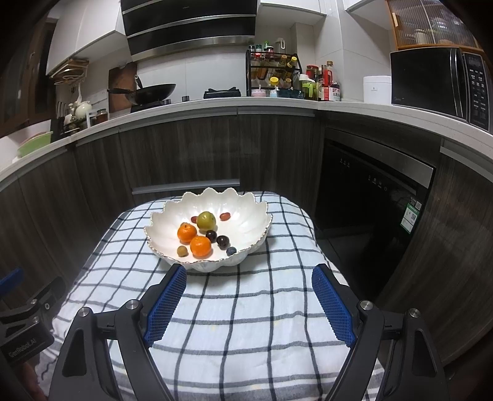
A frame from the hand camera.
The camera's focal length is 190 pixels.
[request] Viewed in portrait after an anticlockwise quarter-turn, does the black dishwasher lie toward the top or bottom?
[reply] top
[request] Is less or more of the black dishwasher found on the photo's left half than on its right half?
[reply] less
